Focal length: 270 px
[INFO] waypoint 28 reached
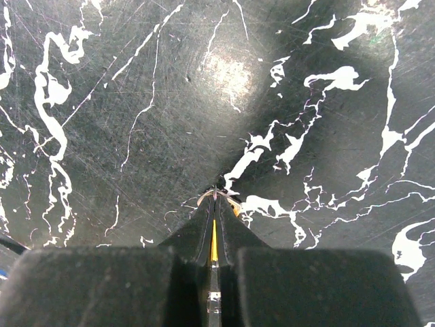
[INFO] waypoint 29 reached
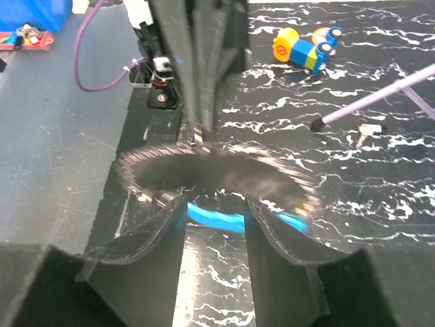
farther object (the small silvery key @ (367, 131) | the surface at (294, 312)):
small silvery key @ (367, 131)
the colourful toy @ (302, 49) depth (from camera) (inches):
22
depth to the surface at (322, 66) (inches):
23
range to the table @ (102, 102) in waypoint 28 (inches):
6
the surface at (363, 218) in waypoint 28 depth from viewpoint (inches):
5
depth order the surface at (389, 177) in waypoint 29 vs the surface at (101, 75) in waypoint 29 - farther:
surface at (101, 75) in waypoint 29
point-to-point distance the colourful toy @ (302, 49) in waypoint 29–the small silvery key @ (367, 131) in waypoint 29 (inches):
8
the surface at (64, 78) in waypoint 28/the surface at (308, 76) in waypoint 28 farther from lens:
surface at (64, 78) in waypoint 28
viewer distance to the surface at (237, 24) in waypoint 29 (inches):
7
